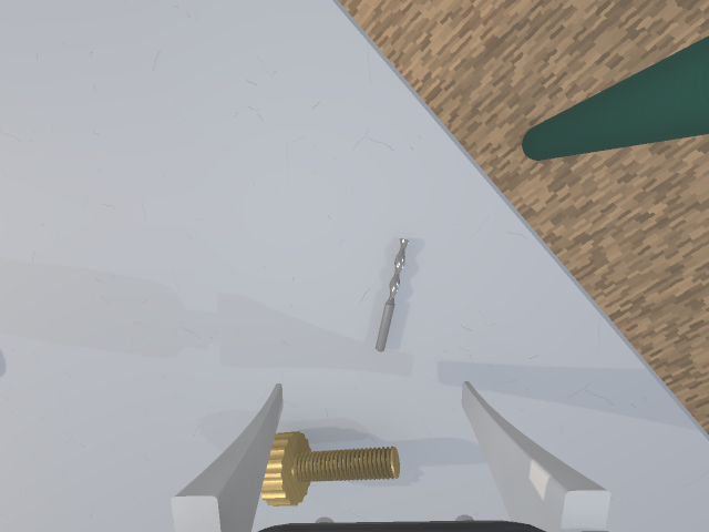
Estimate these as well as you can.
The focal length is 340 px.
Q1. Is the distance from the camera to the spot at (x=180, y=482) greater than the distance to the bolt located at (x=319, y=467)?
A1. yes

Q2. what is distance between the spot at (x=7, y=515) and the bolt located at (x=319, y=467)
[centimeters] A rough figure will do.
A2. 38

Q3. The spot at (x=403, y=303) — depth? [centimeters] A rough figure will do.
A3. 18

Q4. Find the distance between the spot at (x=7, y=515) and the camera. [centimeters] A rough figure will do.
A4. 33

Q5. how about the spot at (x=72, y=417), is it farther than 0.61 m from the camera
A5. no

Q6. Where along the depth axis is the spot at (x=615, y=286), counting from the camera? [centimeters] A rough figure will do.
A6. 92

